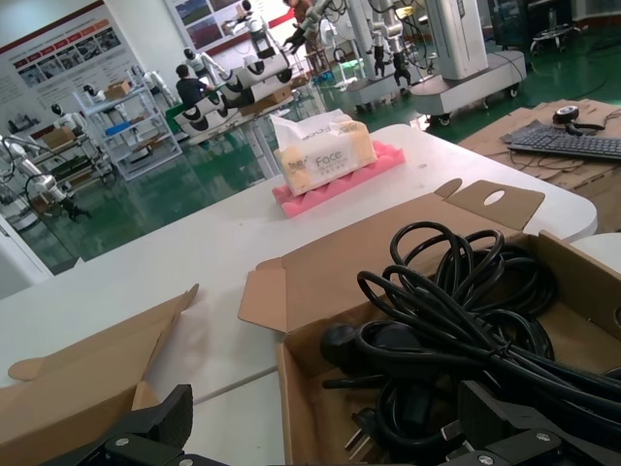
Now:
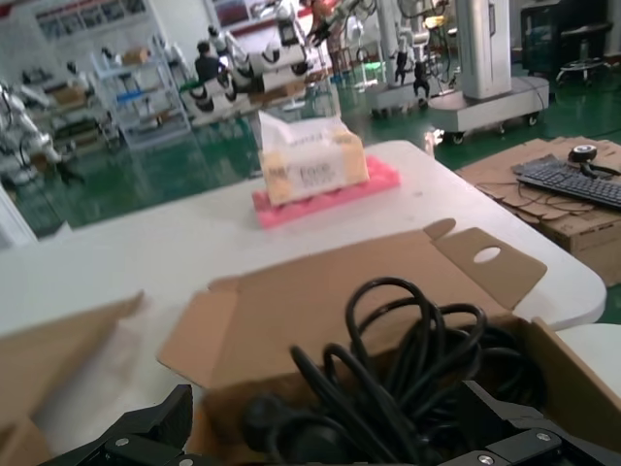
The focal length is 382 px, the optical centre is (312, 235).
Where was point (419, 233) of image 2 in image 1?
[431, 195]
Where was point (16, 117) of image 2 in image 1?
[18, 163]
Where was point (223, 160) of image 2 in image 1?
[217, 177]
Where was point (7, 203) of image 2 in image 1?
[20, 244]
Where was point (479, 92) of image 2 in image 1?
[458, 73]
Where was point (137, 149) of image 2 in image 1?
[132, 179]
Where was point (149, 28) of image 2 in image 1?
[127, 60]
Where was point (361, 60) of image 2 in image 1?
[338, 60]
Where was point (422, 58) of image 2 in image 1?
[399, 49]
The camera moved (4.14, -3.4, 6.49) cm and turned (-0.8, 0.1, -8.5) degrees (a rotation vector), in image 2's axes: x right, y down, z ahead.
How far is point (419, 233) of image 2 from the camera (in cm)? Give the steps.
Same point in image 1: (431, 195)
Lens distortion: small
With the camera's turn undone = (431, 195) rotated by (0.8, -0.1, 8.5) degrees = (435, 208)
Disparity in y = 208 - 233 = -25 px
Pixels from centre = 208 - 235 = -27 px
Depth = (focal length * move down - pixels from centre * move ahead) / disparity = (382 * (-3.4) - (-27) * 6.49) / (-25) = (-1298.8 - (-175.23)) / (-25) = -1123.57 / (-25) = 44.9 cm
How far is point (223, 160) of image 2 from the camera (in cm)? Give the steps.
Same point in image 1: (217, 177)
Lens distortion: small
With the camera's turn undone = (217, 177) rotated by (0.8, -0.1, 8.5) degrees = (226, 158)
Disparity in x = 226 - 223 = 3 px, too small to triangulate
Depth by eye ≈ 392.5 cm
